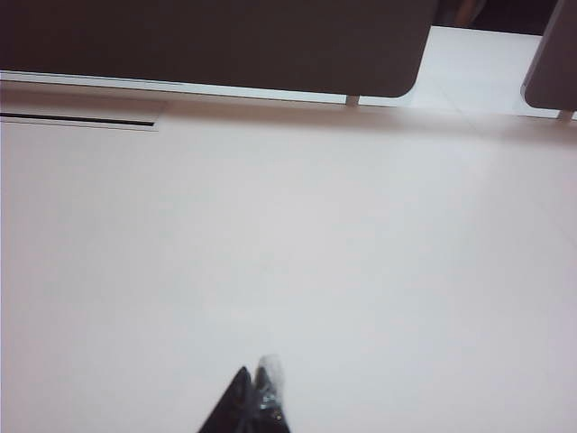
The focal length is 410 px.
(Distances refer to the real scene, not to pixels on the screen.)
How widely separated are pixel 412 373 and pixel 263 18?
54.1 centimetres

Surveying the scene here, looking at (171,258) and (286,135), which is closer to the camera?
(171,258)

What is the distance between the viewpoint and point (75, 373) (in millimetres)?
294

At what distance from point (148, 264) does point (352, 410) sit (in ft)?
0.73

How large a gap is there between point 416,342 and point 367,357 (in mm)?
47

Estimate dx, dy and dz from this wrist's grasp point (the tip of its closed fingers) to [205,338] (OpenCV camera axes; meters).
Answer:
(-0.062, 0.061, 0.231)

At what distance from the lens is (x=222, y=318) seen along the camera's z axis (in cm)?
34.3

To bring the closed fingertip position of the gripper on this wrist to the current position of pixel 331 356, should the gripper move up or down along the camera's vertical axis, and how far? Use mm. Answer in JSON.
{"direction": "down", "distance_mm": 74}

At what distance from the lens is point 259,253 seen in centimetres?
41.1

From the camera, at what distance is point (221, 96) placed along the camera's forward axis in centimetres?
72.9

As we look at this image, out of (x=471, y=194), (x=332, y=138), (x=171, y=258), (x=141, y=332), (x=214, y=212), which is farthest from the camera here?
(x=332, y=138)

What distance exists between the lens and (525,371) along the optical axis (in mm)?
329

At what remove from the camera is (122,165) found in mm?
521

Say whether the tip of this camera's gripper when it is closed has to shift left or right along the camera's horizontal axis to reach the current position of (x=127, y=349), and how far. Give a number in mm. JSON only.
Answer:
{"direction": "left", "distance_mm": 117}

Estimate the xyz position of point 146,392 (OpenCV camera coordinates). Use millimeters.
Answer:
(-103, 124, 287)

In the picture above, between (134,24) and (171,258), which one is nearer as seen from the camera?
(171,258)

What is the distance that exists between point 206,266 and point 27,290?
149 millimetres

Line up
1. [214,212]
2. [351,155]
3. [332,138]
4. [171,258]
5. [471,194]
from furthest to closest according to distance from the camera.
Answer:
1. [332,138]
2. [351,155]
3. [471,194]
4. [214,212]
5. [171,258]

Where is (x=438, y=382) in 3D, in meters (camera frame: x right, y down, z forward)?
(0.110, 0.128, 0.314)

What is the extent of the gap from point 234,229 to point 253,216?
3.2 cm

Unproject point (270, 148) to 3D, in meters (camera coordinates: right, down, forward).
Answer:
(-0.034, -0.097, 0.592)

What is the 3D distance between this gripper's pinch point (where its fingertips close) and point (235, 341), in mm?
243

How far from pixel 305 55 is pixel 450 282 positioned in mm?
439

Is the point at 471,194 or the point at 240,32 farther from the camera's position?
the point at 240,32

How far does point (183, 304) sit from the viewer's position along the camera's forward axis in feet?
1.16

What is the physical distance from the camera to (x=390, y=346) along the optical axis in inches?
13.23

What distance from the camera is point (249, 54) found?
66.3 centimetres
